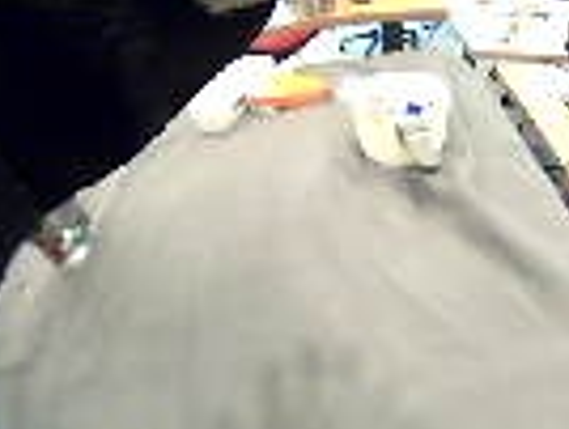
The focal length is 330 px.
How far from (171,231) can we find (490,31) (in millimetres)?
907

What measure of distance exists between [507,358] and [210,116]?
0.52 m

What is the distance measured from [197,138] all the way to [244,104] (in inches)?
3.64

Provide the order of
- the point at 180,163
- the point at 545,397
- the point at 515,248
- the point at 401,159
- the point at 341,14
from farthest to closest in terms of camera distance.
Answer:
the point at 341,14, the point at 180,163, the point at 401,159, the point at 515,248, the point at 545,397

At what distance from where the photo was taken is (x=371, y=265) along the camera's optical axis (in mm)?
299

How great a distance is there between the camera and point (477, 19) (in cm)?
80.2

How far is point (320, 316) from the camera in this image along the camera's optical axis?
0.923 feet

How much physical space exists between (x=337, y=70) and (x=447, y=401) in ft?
1.86

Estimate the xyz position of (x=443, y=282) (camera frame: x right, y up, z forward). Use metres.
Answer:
(0.136, -0.060, 0.261)

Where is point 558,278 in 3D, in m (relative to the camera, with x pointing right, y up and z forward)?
(0.230, -0.054, 0.211)

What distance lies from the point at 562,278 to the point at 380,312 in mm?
169

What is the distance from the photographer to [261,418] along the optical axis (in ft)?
0.79

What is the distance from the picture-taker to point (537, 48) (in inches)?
24.49

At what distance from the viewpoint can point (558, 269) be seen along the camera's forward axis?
0.21 metres

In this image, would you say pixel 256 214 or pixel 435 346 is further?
pixel 256 214

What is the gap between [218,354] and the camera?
291 millimetres

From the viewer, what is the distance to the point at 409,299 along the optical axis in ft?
0.86

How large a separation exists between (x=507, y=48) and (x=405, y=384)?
83.0 cm

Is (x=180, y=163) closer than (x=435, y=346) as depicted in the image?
No

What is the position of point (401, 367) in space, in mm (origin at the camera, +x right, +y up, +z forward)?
(81, -119, 226)

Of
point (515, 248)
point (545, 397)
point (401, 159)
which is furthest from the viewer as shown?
point (401, 159)

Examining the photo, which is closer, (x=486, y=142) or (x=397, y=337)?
(x=397, y=337)

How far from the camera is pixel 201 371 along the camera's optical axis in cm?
28.6
